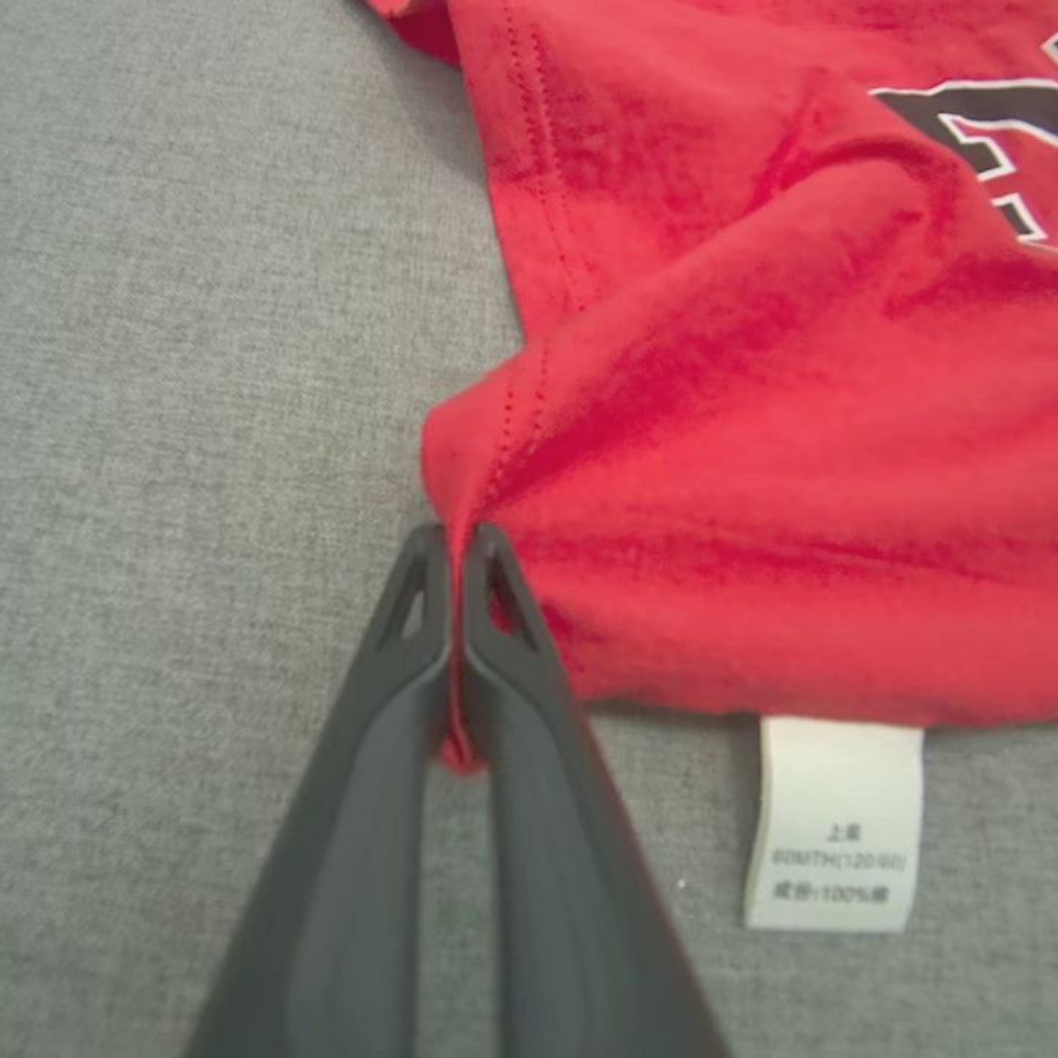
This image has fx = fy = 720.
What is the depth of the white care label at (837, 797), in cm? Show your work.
Actual size ~ 3.2 cm
Opposite edges: (827, 932), (844, 722)
Size in the image = sqrt((844 - 827)**2 + (932 - 722)**2) = 211 px
Depth = focal length * actual size / size in the image = 720 * 3.2 / 211 = 10.9 cm
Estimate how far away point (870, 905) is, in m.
0.104
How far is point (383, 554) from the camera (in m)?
0.119
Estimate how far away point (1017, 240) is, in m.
0.162
